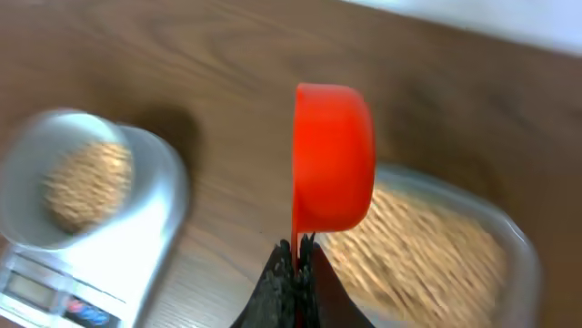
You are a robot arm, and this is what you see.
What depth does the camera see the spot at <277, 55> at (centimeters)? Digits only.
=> 35.1
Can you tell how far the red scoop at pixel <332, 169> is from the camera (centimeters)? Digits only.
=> 8.8
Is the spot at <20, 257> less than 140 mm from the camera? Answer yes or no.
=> No
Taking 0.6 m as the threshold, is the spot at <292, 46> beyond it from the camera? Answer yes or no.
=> No
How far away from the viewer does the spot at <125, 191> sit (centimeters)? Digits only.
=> 25.8
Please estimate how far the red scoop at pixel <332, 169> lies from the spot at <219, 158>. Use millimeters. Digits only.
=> 256
